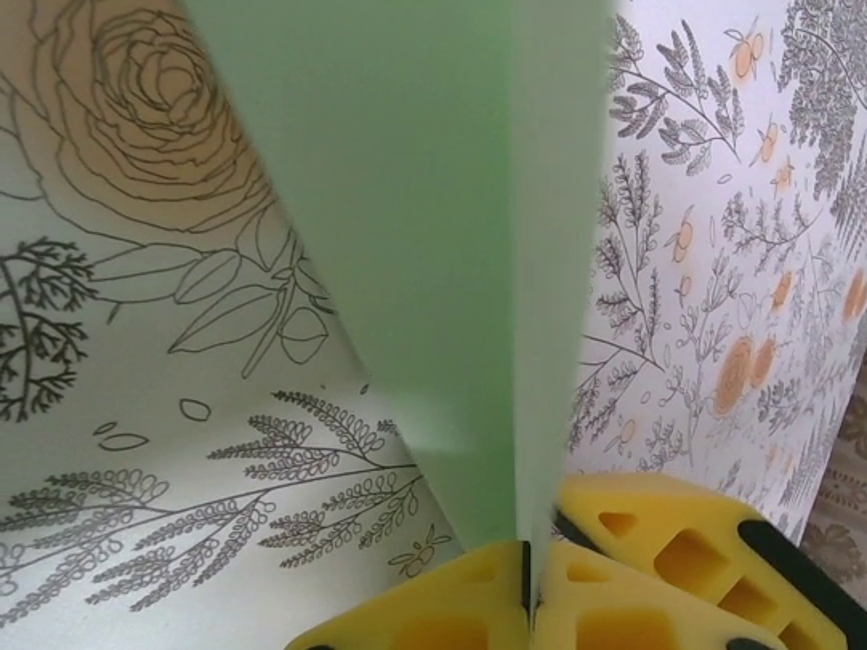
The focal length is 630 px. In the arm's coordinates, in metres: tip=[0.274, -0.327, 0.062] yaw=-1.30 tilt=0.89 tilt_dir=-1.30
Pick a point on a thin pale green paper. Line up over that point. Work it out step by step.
Thin pale green paper: pixel (419, 95)
Spot straight below the gripper: (339, 458)
Gap right in the image ≈ 0.012 m
Gap up in the image ≈ 0.065 m
Image right, in the arm's axes = (cos(yaw), sin(yaw)) = (cos(-1.30), sin(-1.30)) = (0.267, -0.964)
Image up, in the arm's axes = (-sin(yaw), cos(yaw)) = (0.964, 0.267)
Move = gap right × image right + gap up × image up = 0.012 × (0.267, -0.964) + 0.065 × (0.964, 0.267) = (0.066, 0.006) m
Goal = tip + move = (0.274, -0.327) + (0.066, 0.006) = (0.340, -0.321) m
Distance to move = √(0.066² + 0.006²) = 0.066 m
Lined up to begin with (within 0.02 m)? 0.066 ≥ 0.02, so no
